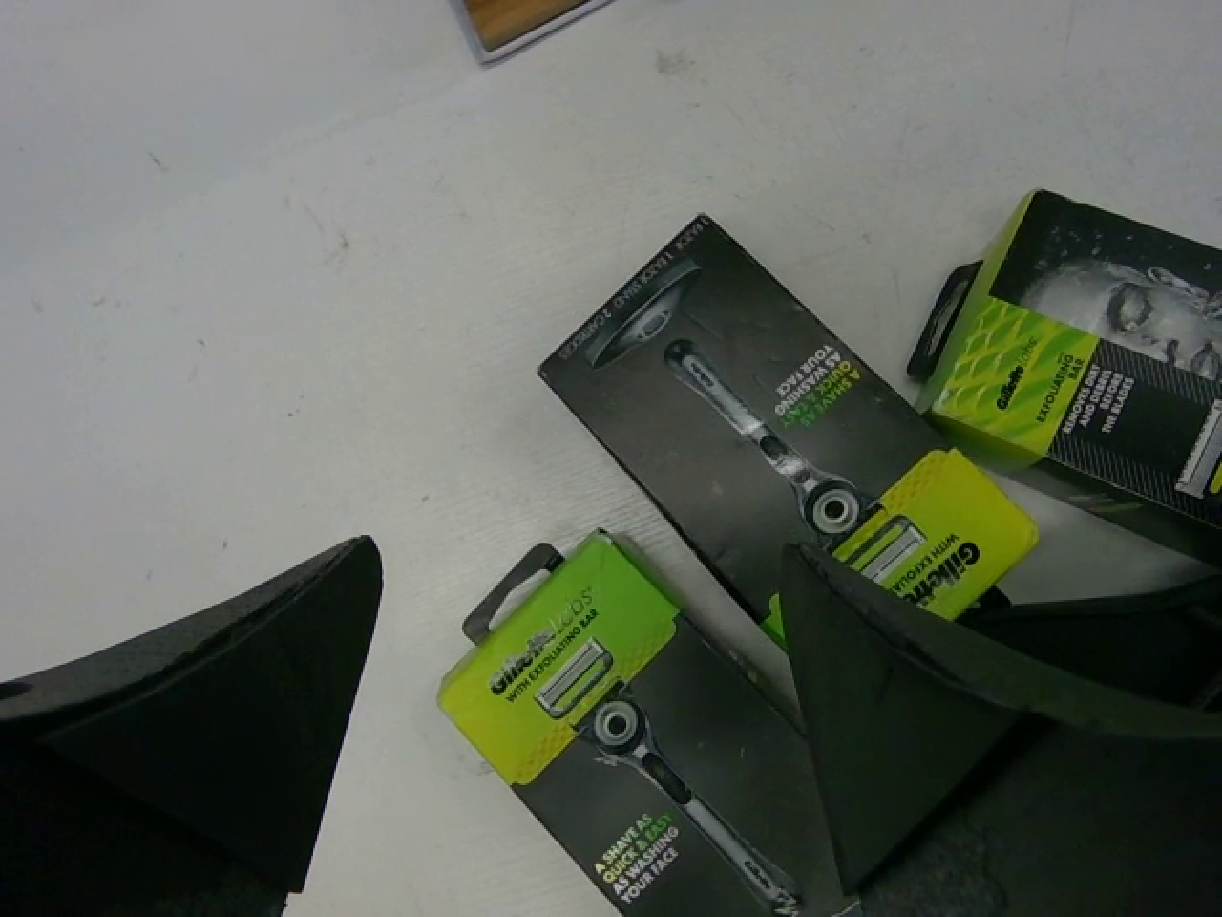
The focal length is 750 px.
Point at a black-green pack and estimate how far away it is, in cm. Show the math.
Position in the image: (673, 782)
Edges: (564, 847), (744, 676)
Size in the image = √((744 − 564)² + (847 − 676)²) = 248 px
Physical size ≈ 9.6 cm
Depth = focal length × physical size ÷ size in the image = 750 × 9.6 ÷ 248 = 29.0 cm
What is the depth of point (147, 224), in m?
0.42
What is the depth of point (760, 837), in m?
0.28
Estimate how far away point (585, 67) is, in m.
0.39
